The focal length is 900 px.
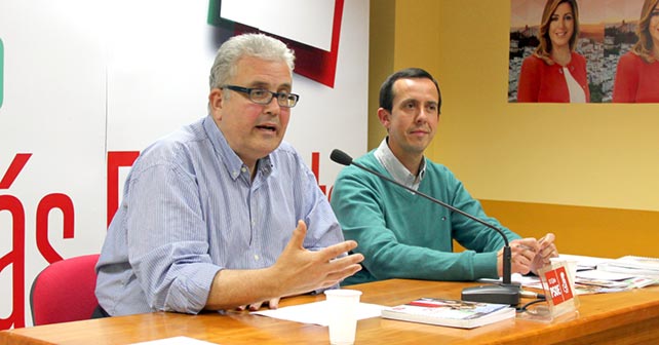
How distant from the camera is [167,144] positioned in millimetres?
2223

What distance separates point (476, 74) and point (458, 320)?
3316mm

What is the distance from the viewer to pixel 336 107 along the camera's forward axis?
171 inches

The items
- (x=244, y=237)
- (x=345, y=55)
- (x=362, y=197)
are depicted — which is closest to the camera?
(x=244, y=237)

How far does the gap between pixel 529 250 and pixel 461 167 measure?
2.55m

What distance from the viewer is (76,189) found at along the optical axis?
10.4 feet

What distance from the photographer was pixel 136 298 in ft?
7.20

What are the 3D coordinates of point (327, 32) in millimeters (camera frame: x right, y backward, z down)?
(-7, -4273, -664)

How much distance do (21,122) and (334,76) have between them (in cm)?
173

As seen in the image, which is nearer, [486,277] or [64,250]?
[486,277]

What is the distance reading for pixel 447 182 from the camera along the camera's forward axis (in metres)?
3.25

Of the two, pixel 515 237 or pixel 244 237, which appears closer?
pixel 244 237

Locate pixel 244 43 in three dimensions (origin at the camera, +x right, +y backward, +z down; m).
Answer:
(-0.22, -2.32, -0.33)

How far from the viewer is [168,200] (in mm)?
2117

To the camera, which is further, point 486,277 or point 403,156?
point 403,156

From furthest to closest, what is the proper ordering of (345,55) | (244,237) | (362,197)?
(345,55), (362,197), (244,237)

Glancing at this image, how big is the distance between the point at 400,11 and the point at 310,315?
3.20m

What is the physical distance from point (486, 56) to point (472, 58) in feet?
0.29

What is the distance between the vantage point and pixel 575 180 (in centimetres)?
474

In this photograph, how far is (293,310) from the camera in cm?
210

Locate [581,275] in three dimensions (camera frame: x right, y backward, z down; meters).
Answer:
(0.78, -2.80, 0.32)

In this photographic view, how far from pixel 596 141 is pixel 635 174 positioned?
0.26 meters

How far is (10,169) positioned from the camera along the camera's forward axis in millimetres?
2953
